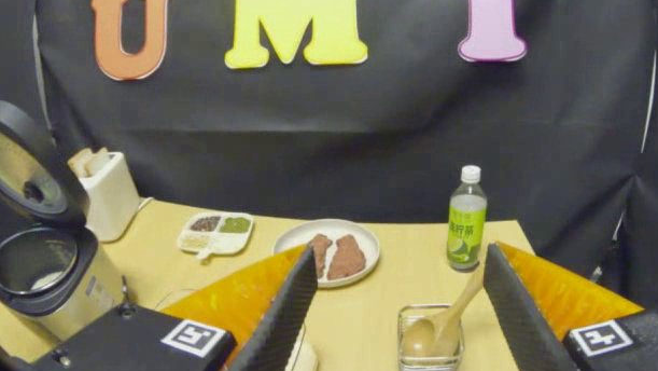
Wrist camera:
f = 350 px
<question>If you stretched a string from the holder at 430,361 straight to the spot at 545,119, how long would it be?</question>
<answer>Approximately 68.2 cm.</answer>
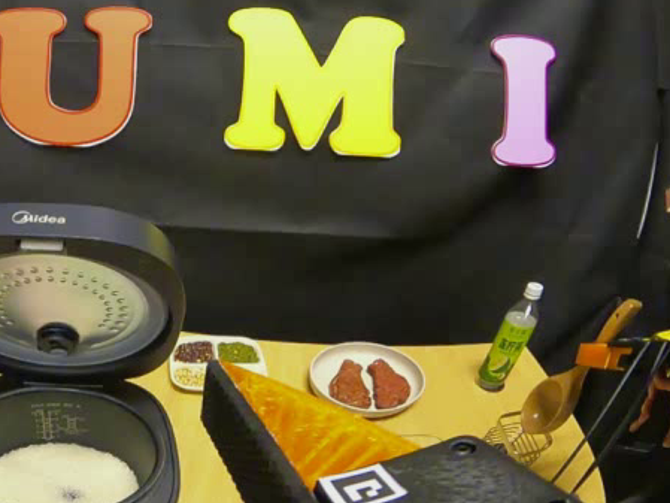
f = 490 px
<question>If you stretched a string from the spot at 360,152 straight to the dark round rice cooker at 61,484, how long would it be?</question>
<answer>Approximately 74.0 cm.</answer>
